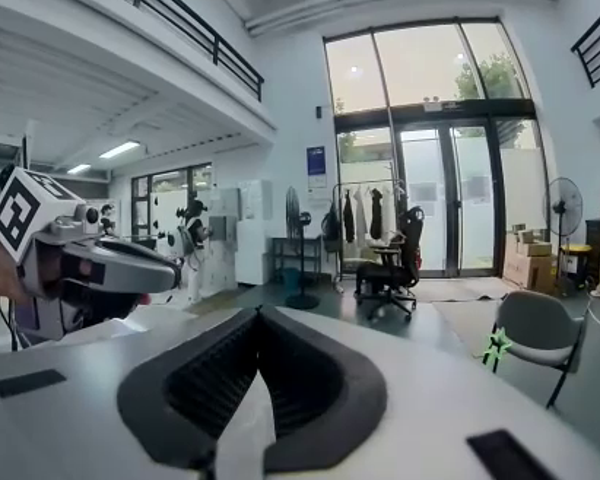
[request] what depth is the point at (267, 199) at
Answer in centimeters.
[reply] 355.1 cm
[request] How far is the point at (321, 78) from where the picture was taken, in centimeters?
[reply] 318.5 cm
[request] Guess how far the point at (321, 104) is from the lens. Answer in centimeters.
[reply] 324.5 cm
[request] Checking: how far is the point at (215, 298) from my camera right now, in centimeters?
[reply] 319.1 cm
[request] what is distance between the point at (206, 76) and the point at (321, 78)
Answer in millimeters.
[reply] 2219 mm
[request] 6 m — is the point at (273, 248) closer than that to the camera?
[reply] yes
